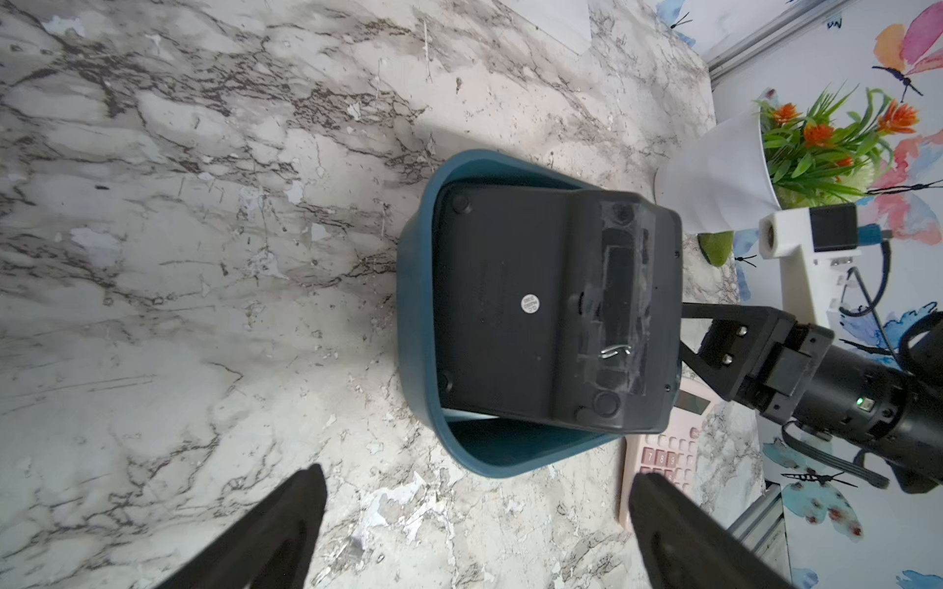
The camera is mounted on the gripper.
viewer distance to the calculator (inches):
13
left/right shift for the calculator (inches):
right by 7
